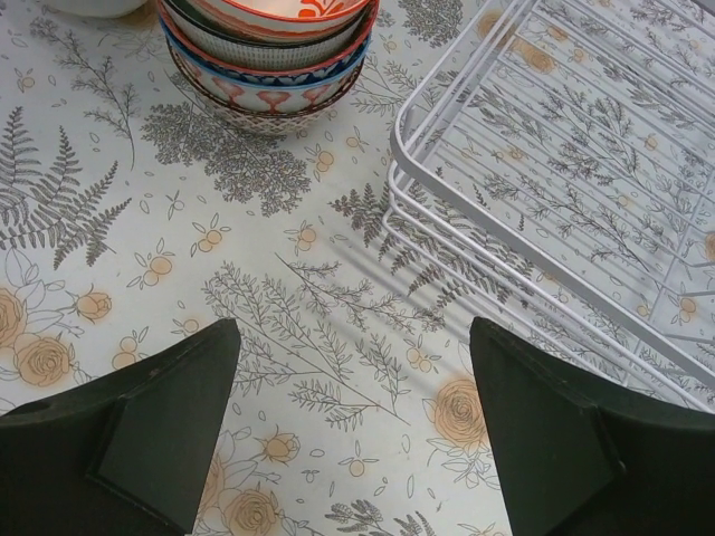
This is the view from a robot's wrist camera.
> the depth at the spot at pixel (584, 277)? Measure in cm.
I'd estimate 32.3 centimetres.
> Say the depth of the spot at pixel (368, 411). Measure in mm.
It's roughly 271 millimetres from the lens.
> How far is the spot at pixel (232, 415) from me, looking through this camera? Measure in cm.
Looks like 25.7 centimetres.
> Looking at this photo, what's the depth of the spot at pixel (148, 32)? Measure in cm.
I'd say 31.3 centimetres.
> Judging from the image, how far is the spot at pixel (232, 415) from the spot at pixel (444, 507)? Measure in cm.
roughly 13.9 centimetres
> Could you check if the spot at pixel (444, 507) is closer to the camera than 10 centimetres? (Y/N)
N
